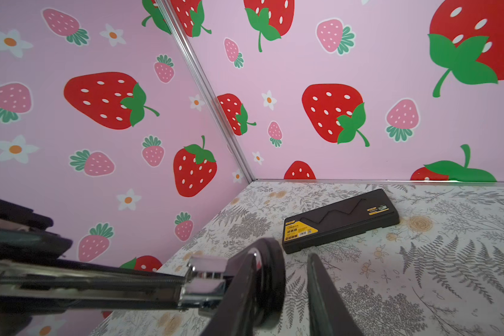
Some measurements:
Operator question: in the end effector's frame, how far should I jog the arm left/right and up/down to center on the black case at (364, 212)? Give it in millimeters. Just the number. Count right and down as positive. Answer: [+178, +213]
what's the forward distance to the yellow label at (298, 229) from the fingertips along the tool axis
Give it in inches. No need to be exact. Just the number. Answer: 11
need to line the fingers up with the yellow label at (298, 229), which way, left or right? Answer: right
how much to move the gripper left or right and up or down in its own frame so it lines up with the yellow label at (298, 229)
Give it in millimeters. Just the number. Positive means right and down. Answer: [+42, +274]
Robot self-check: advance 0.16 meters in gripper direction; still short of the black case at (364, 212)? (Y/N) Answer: Y
